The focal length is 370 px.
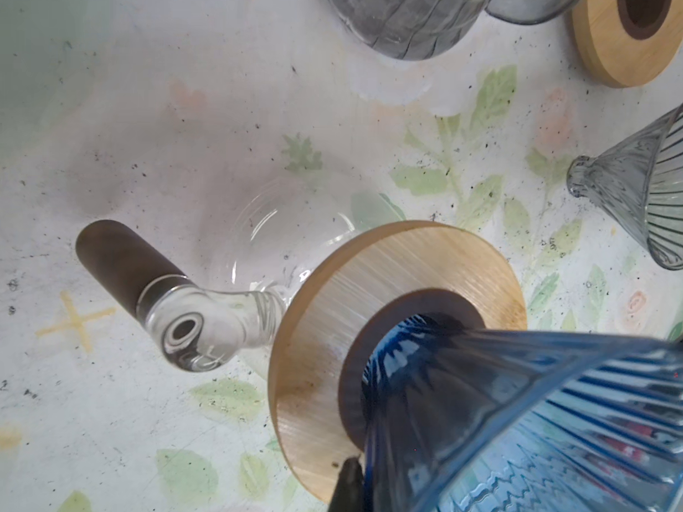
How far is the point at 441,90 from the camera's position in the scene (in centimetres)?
24.3

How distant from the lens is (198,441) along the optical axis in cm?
23.3

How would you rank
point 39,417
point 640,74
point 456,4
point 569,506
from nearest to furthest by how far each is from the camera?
point 569,506 → point 456,4 → point 39,417 → point 640,74

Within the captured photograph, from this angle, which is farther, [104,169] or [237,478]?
[237,478]

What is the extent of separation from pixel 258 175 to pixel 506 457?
173 mm

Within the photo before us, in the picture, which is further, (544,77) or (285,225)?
(544,77)

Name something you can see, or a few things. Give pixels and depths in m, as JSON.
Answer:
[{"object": "grey ribbed dripper", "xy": [672, 179], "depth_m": 0.265}]

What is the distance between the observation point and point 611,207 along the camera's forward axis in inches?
9.93

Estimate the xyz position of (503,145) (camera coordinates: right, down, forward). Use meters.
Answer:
(0.120, -0.076, 0.268)

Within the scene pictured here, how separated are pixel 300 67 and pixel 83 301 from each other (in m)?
0.159

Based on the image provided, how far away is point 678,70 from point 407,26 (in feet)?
1.011

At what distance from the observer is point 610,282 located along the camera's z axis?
1.134 ft

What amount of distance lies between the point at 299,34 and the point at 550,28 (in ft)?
0.612

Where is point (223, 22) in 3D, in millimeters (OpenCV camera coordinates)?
(-57, -108, 195)

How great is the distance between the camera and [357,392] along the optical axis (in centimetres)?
11.9

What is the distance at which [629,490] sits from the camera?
9.6cm

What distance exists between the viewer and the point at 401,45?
0.665ft

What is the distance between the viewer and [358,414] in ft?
0.397
